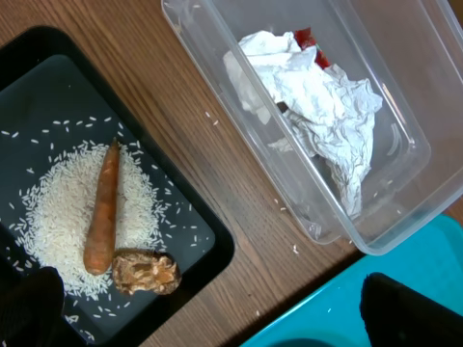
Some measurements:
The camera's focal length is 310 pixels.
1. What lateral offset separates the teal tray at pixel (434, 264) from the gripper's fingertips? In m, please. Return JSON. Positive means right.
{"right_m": 0.278}
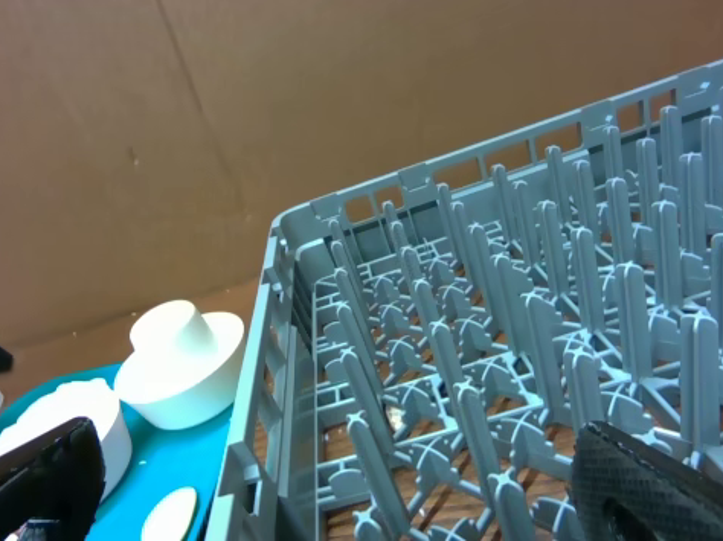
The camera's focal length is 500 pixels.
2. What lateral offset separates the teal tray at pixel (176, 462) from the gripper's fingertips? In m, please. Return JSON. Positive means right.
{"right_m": -0.125}
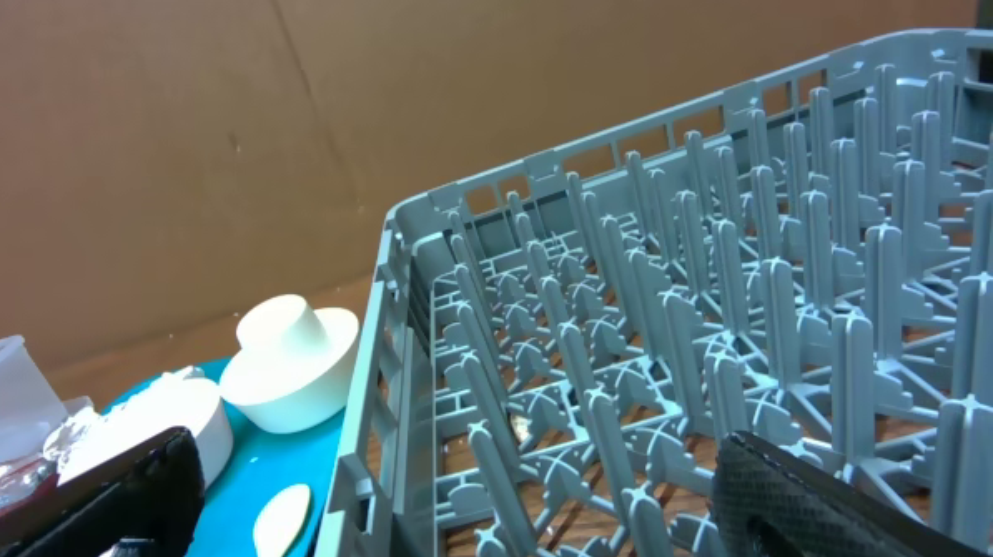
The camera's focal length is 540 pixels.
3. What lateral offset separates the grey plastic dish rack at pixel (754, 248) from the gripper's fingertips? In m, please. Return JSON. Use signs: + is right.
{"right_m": 0.226}
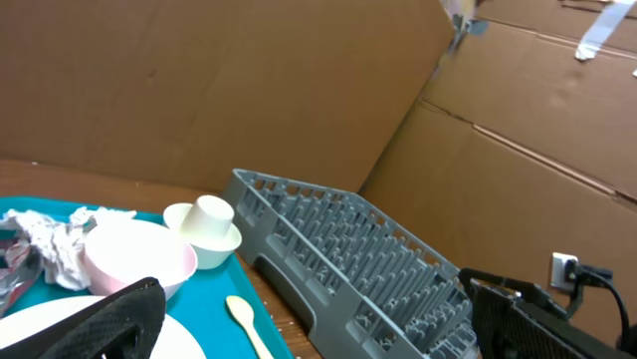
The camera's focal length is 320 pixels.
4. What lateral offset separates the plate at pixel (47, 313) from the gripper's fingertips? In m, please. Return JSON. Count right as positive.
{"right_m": -0.233}
